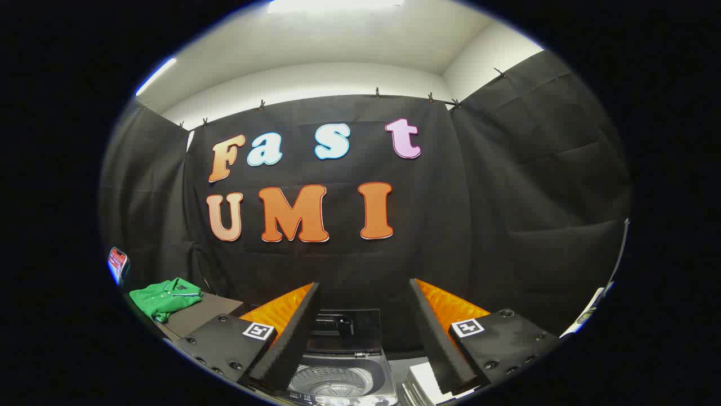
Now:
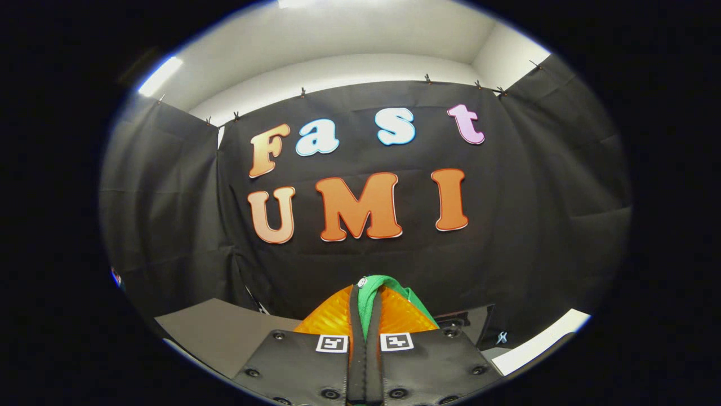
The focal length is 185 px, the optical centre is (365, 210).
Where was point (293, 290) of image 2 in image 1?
[242, 284]
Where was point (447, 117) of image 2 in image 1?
[384, 132]
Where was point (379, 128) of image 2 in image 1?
[317, 143]
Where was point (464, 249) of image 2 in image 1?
[387, 257]
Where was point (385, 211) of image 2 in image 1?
[313, 219]
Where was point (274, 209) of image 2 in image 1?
[226, 211]
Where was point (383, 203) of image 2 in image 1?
[312, 211]
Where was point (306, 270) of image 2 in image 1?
[250, 266]
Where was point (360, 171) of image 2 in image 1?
[297, 181]
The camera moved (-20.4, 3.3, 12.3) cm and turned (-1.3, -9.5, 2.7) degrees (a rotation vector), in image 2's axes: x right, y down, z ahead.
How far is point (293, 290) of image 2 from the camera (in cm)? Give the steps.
In image 1: (242, 284)
Lens distortion: too large to triangulate
Depth ≈ 95.9 cm
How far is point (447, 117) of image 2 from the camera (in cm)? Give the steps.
In image 1: (384, 132)
Lens distortion: too large to triangulate
Depth ≈ 84.6 cm
